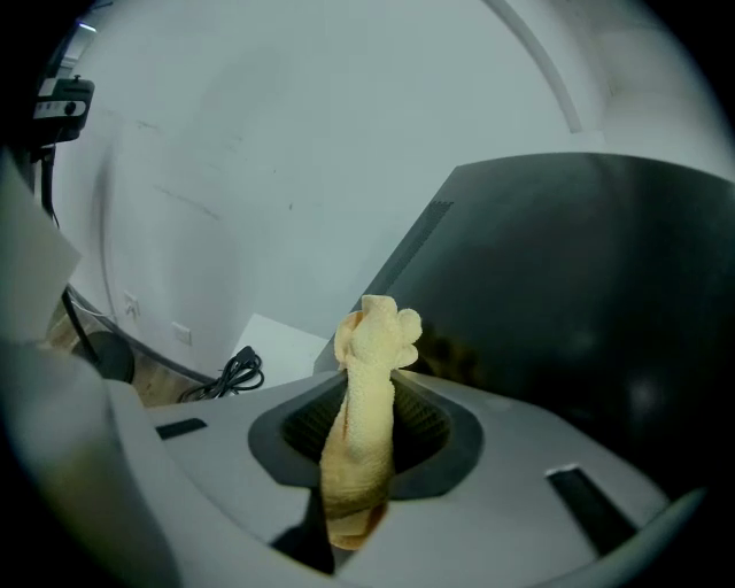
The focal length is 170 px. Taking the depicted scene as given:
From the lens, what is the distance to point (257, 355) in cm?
30.2

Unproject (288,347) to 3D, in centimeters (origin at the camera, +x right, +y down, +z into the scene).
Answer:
(-19.6, 14.0, 37.7)

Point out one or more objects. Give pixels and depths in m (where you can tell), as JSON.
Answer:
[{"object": "fridge", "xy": [574, 300]}, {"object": "bunched cloth", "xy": [365, 426], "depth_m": 0.081}]

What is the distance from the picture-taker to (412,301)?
16.4cm

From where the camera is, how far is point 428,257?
17.6 centimetres

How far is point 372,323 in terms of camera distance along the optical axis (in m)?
0.105

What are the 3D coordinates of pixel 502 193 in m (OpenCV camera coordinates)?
(0.111, -0.080, 0.115)

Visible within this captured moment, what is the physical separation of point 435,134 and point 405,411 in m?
0.584

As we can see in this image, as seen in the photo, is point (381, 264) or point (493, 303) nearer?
point (493, 303)

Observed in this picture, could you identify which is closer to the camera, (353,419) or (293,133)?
(353,419)

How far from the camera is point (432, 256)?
17.1 cm

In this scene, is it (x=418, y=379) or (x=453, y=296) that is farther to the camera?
(x=453, y=296)

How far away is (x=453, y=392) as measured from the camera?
0.070m

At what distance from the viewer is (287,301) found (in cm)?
50.9

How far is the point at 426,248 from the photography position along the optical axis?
0.617 ft

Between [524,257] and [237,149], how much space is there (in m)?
0.561

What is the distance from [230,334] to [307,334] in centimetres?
35.5

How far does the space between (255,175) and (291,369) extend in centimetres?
46.4
